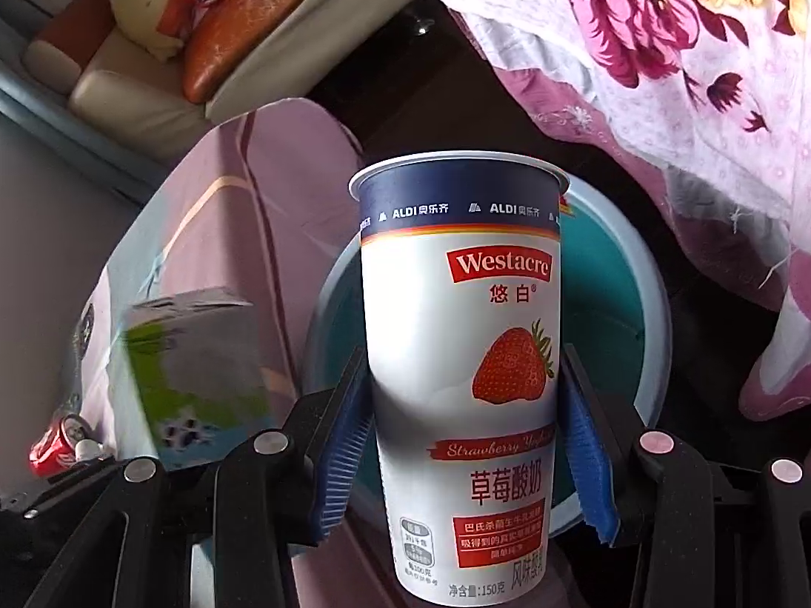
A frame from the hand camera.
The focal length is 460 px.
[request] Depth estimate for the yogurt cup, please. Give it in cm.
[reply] Somewhere near 9.3cm.
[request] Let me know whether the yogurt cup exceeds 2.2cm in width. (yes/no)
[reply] yes
